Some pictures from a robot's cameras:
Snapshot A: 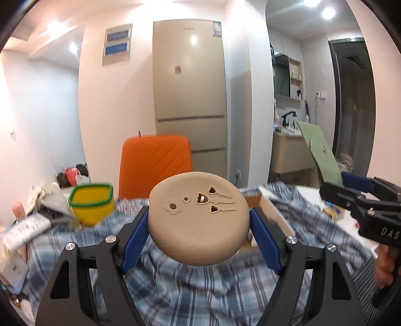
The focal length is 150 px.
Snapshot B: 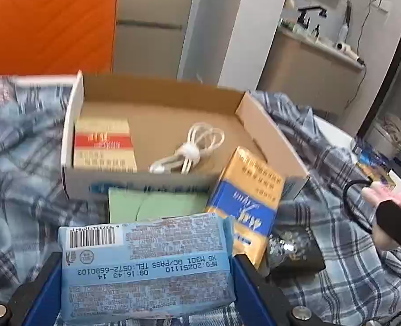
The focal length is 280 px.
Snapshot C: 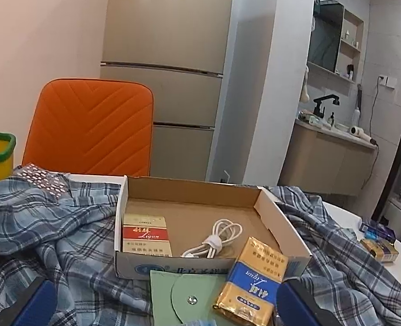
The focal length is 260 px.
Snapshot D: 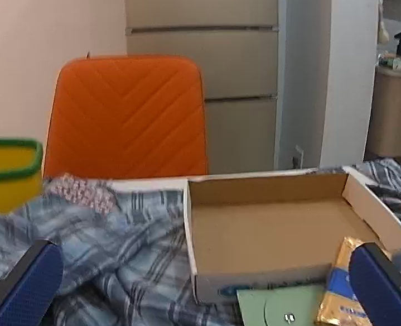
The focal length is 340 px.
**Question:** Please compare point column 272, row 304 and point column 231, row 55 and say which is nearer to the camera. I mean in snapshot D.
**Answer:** Point column 272, row 304.

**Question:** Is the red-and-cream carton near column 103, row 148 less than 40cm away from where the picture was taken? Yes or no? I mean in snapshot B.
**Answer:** Yes.

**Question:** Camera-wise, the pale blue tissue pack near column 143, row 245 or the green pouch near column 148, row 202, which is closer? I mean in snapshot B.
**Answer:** The pale blue tissue pack.

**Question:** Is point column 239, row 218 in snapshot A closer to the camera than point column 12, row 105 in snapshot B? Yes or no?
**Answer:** Yes.

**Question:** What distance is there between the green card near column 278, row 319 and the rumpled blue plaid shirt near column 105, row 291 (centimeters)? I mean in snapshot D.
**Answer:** 15.4cm.

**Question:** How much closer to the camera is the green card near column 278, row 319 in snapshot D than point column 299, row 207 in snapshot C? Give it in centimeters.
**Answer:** 25.7cm.

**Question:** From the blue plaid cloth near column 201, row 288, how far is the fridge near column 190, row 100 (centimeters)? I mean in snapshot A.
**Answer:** 102.4cm.

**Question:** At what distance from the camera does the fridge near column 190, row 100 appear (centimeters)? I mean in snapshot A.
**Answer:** 98.2cm.

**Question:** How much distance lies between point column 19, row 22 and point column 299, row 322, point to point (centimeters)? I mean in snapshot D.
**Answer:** 165.9cm.

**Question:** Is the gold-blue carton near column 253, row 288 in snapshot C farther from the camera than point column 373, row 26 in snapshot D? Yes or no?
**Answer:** No.

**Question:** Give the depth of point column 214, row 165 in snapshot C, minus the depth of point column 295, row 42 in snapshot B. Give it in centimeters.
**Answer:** 52.3cm.

